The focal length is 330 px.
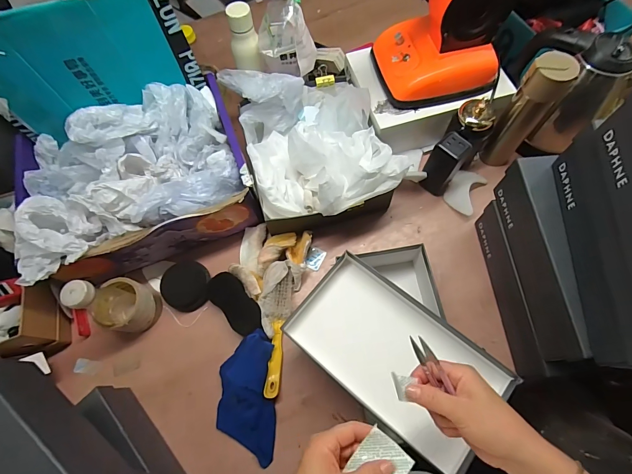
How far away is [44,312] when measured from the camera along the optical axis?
596 millimetres

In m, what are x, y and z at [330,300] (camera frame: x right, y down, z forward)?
(0.025, 0.105, 0.549)

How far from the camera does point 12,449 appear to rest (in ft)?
1.049

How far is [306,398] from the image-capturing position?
581 mm

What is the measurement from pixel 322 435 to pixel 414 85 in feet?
1.991

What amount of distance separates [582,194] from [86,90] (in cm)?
81.4

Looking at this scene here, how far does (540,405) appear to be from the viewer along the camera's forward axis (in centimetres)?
79.7

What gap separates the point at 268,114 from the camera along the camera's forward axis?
2.331 ft

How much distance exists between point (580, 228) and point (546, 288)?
9.4 centimetres

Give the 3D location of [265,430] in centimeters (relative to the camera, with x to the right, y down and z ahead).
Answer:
(-8.5, 32.2, 55.4)

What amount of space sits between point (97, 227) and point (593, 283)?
733 mm

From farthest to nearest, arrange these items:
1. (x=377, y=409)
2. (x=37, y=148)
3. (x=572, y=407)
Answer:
(x=572, y=407) → (x=37, y=148) → (x=377, y=409)

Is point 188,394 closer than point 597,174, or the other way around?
point 597,174

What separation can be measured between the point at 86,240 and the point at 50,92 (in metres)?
0.276

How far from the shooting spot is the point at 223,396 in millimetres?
579

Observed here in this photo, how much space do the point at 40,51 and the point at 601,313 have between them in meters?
0.885

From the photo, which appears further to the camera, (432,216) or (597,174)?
(432,216)

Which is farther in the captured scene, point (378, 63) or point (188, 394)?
point (378, 63)

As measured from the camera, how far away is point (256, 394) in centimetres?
56.1

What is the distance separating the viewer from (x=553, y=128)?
694 mm

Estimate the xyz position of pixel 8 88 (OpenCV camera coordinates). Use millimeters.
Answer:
(-531, -256, 573)

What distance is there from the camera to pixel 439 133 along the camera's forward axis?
0.715 m

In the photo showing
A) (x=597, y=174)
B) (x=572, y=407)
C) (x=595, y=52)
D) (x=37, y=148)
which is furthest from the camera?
(x=572, y=407)
